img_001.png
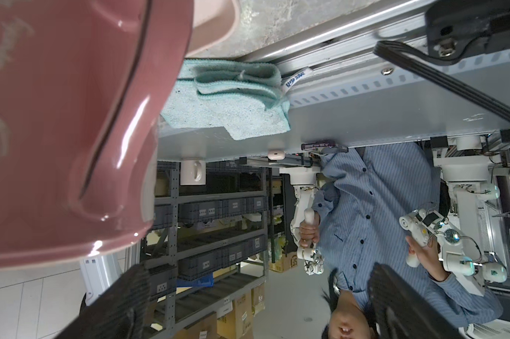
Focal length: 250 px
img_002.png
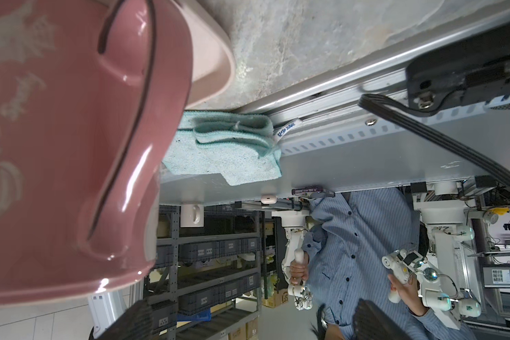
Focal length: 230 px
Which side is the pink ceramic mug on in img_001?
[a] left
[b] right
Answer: [a]
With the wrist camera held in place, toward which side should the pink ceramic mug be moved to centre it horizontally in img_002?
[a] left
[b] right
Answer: [b]
